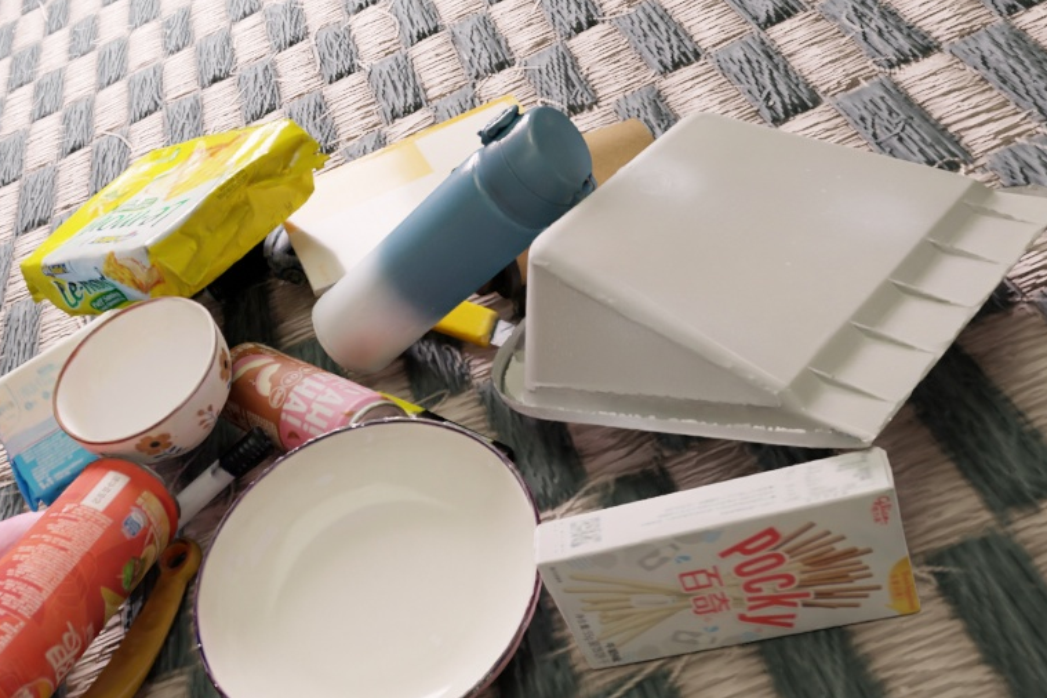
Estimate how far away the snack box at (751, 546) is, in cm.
57.2
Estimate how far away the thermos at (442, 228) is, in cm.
76.5
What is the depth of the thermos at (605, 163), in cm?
83.1
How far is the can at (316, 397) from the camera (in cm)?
79.7
